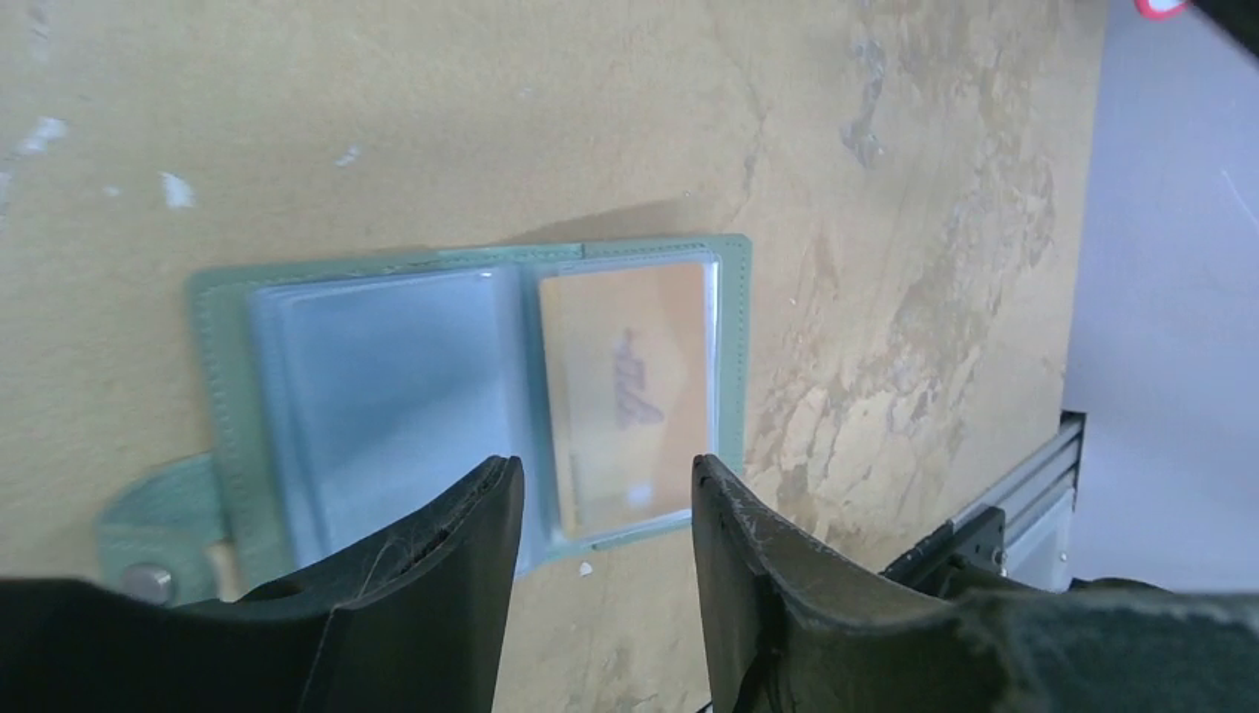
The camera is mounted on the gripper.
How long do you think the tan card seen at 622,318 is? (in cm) 8.3 cm
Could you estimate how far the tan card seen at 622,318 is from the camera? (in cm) 19.4 cm
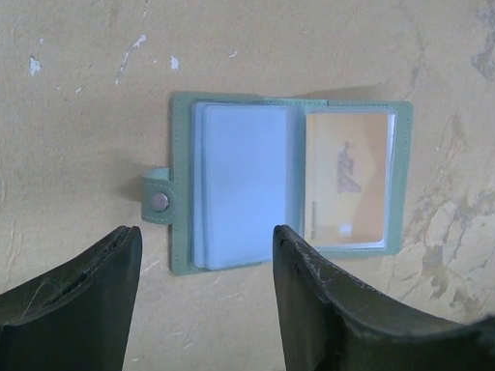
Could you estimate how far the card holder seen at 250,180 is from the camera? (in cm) 24.3 cm
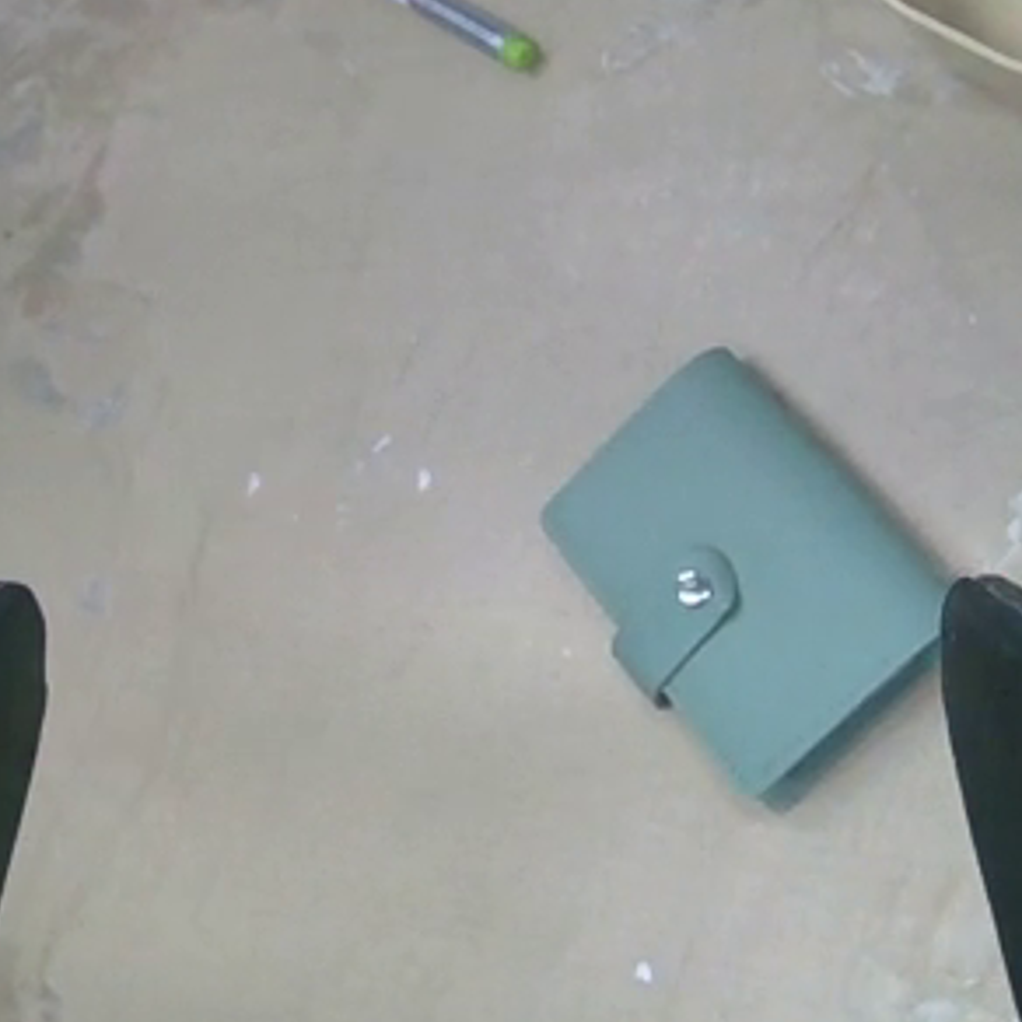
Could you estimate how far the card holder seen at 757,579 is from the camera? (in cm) 40.5 cm
